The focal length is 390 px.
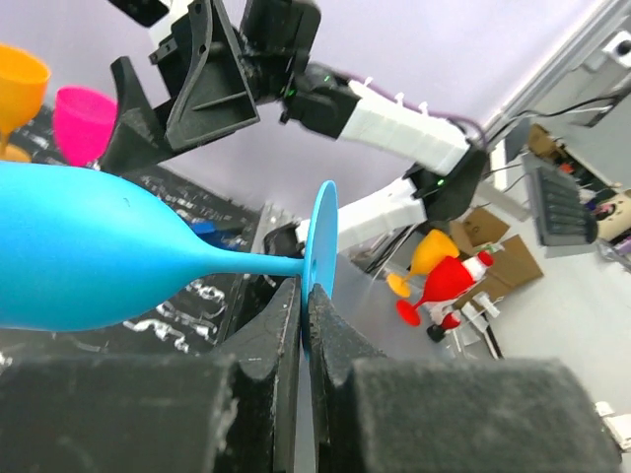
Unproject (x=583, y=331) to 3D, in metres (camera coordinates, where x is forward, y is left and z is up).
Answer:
(2.074, -1.493, -0.502)

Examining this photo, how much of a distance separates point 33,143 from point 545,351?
99.89 inches

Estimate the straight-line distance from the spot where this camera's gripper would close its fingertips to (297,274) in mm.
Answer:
6

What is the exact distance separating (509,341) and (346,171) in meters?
2.149

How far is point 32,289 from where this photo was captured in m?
0.128

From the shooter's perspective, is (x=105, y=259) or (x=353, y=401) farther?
(x=105, y=259)

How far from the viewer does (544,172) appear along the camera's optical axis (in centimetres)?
71.7

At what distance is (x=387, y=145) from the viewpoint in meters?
0.487

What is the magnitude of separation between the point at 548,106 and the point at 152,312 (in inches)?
30.67

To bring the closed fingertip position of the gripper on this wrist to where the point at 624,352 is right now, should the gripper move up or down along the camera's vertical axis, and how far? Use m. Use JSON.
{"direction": "down", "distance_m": 0.530}

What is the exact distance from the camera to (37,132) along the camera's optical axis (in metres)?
0.679

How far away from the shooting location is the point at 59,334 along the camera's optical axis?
1.568 feet

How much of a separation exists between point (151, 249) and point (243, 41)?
298mm

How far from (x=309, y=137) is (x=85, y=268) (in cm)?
71.5

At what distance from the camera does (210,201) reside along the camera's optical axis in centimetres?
81.3

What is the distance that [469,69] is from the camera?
2.367 ft

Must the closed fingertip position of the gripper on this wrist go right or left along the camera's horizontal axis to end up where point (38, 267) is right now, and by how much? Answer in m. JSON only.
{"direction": "left", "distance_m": 0.088}

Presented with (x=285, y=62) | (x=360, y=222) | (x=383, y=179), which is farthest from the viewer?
(x=383, y=179)

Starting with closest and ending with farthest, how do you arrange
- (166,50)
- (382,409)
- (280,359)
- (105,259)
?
(382,409), (280,359), (105,259), (166,50)

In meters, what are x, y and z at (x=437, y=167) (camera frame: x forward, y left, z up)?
(0.522, -0.175, 0.098)

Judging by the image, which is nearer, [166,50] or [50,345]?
[166,50]

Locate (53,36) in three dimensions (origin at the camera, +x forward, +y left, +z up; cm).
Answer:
(71.3, 47.6, 37.8)

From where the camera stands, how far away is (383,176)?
2.805 ft

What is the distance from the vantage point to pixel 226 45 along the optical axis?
298 mm

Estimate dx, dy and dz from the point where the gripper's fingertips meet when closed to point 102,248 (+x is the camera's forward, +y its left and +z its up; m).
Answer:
(-0.012, 0.072, 0.015)

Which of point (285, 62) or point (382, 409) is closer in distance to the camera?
point (382, 409)

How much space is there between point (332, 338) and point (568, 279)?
8.957 feet
